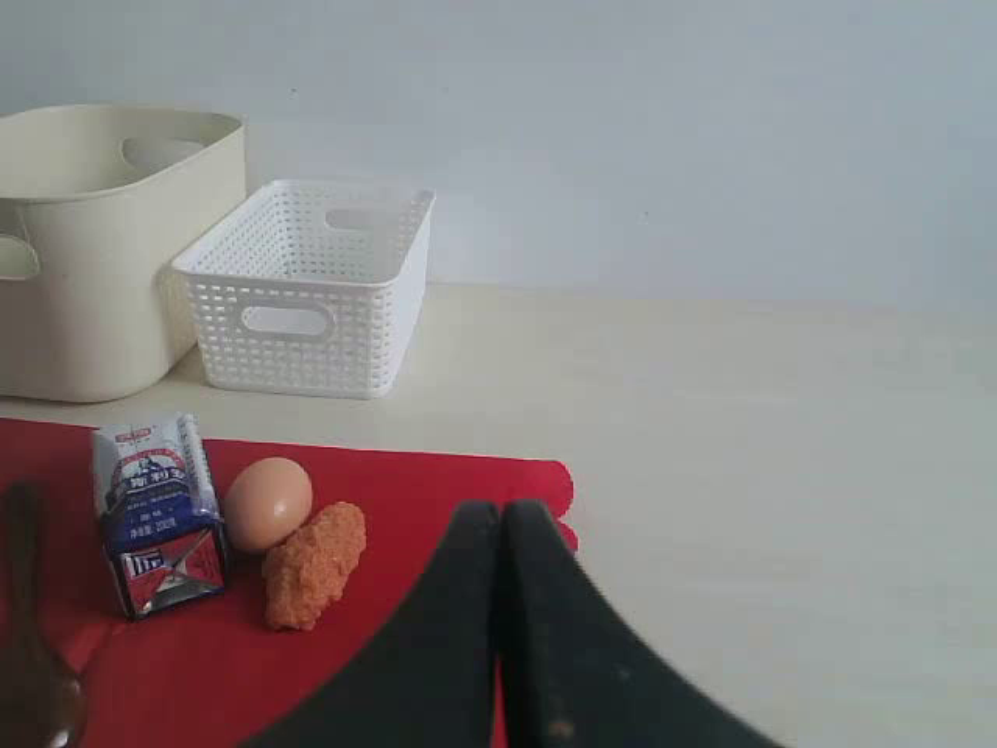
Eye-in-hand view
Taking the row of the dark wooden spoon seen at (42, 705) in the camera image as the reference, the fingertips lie above it.
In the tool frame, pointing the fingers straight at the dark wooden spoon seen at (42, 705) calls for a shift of 17.4 cm left and 16.1 cm down.
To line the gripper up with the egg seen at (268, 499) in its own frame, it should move 10.9 cm left and 12.8 cm down.
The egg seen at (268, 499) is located 28.1 cm from the end effector's fingertips.
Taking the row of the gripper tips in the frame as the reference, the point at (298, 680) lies below it.
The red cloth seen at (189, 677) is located 26.3 cm from the end effector's fingertips.
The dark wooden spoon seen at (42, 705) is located 27.2 cm from the end effector's fingertips.
